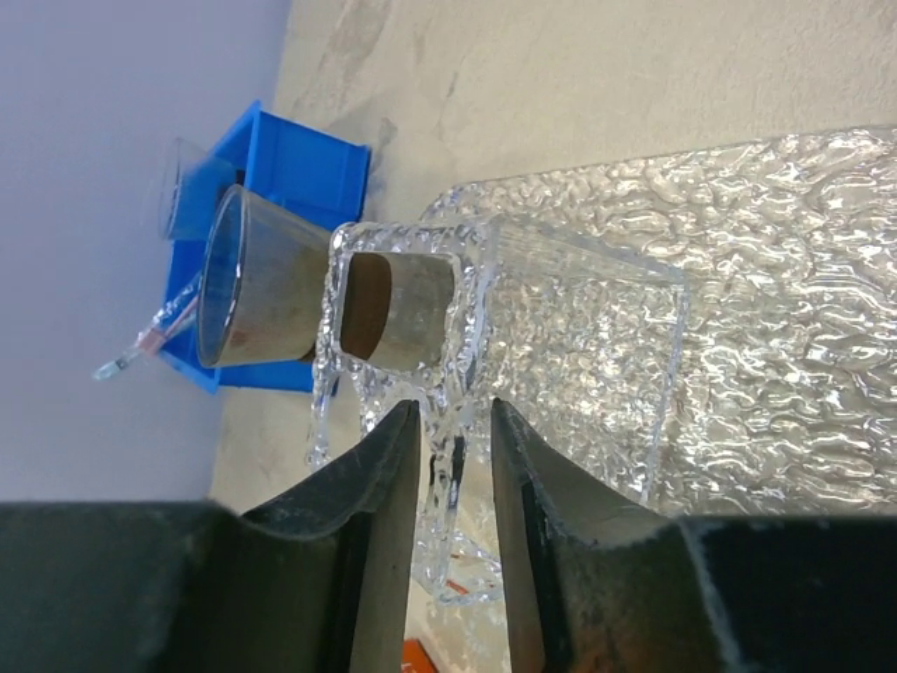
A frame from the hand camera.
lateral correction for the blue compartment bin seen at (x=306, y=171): left by 105 mm
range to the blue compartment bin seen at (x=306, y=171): 379 mm
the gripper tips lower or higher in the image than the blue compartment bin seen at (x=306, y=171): lower
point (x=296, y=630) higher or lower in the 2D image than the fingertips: lower
